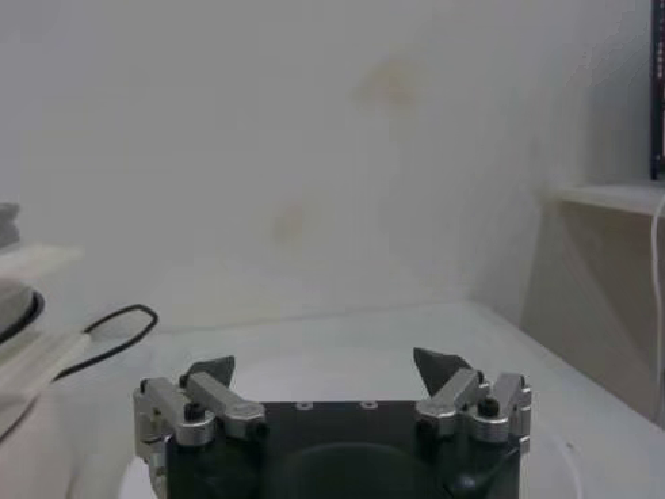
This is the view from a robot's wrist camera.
I want to know how far pixel (157,243) is from the camera. Answer in cm. Leave out the unit.
61.2

Does pixel (505,34) fall at a range of less than 30 cm from the camera? True or false?
False.

Need the closer of pixel (367,411) and pixel (291,312) to the camera.
pixel (367,411)

is pixel (495,303) closer than 30 cm to the camera
True or false?
False.

how far between pixel (157,243) and pixel (151,136)
Answer in cm. Leave out the unit.
14.5

distance pixel (291,312) and pixel (281,45)
Answer in cm. Leave out the unit.
36.7

